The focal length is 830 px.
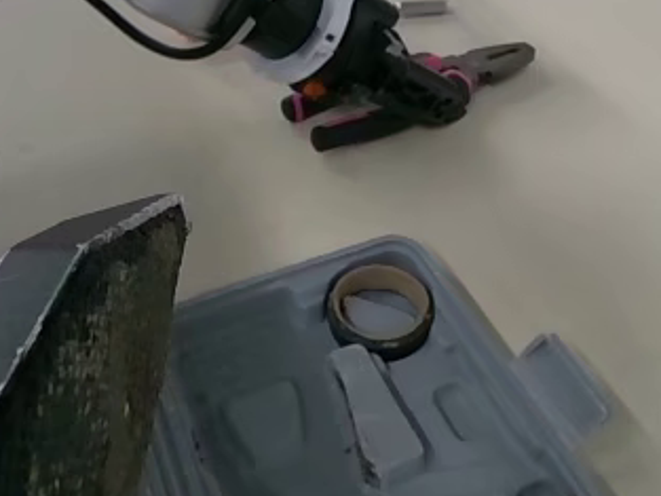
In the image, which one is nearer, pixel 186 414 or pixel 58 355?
pixel 58 355

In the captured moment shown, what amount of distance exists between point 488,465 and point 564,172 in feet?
0.63

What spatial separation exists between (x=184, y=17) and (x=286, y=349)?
147 mm

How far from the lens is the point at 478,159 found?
17.05 inches

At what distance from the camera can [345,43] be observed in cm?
38.5

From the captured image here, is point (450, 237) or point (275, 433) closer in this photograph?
point (275, 433)

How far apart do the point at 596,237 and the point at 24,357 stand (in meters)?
0.36

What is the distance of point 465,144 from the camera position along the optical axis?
44.2cm

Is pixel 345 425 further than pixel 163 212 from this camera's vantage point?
Yes

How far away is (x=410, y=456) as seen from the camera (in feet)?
0.95

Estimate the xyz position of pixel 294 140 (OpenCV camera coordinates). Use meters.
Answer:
(-0.019, -0.058, 0.441)

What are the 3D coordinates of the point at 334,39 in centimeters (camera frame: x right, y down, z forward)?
(0.2, -9.7, 37.7)

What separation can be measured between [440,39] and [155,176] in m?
0.21

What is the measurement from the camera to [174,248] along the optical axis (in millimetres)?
99

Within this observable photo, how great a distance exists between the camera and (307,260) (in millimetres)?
378

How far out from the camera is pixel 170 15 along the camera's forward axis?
1.149ft

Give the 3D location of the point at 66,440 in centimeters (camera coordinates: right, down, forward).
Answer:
(-2.1, 1.5, 7.1)

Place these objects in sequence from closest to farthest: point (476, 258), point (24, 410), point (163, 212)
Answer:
point (24, 410), point (163, 212), point (476, 258)

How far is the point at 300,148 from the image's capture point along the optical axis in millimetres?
437

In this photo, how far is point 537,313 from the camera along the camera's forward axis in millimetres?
355

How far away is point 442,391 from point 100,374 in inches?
9.70

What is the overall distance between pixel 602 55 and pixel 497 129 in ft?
0.38

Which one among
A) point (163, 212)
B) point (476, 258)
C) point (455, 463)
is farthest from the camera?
point (476, 258)
